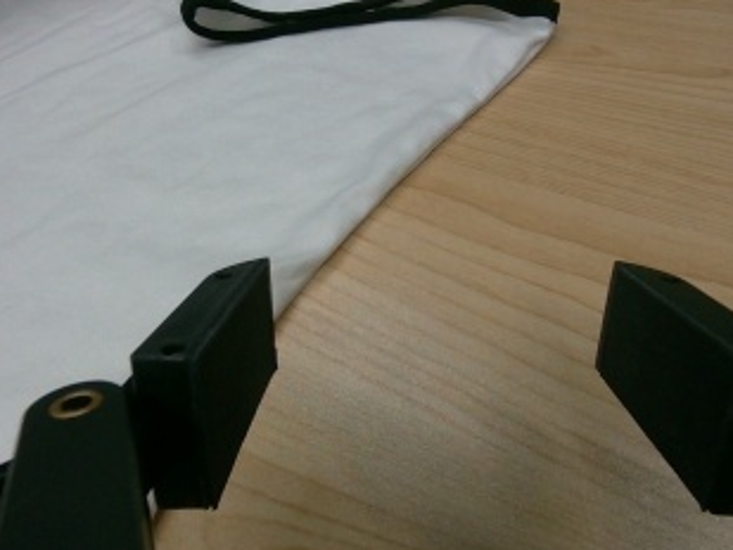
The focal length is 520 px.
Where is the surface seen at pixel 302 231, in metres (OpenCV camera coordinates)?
(-0.020, -0.014, 0.162)

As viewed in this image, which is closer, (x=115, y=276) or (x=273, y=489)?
(x=273, y=489)

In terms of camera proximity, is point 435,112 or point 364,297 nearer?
point 364,297

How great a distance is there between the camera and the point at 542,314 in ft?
0.442

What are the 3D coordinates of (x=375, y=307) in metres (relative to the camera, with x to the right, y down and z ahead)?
(0.003, 0.009, 0.142)

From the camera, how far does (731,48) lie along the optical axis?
206 mm

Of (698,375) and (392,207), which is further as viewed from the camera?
(392,207)

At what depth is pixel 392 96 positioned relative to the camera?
20.5cm

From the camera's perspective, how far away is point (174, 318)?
77mm

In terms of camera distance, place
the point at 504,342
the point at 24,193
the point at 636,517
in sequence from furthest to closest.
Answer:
the point at 24,193, the point at 504,342, the point at 636,517

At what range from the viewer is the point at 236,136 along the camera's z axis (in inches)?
7.80

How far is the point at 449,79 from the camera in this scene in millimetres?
209

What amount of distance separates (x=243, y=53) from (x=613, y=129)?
16.5 centimetres

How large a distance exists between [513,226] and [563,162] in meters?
0.036

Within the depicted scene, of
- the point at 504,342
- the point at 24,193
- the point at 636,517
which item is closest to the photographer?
the point at 636,517

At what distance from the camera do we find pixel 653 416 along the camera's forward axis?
8.0 centimetres

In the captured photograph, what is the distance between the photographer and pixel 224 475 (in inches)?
2.98

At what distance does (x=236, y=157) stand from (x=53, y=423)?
0.466 feet

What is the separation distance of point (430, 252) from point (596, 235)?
0.049 m

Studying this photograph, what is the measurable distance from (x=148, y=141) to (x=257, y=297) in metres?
0.141

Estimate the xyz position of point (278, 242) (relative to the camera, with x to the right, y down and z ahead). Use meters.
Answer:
(-0.027, -0.010, 0.160)

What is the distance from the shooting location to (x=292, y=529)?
0.355ft

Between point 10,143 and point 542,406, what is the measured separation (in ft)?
0.731
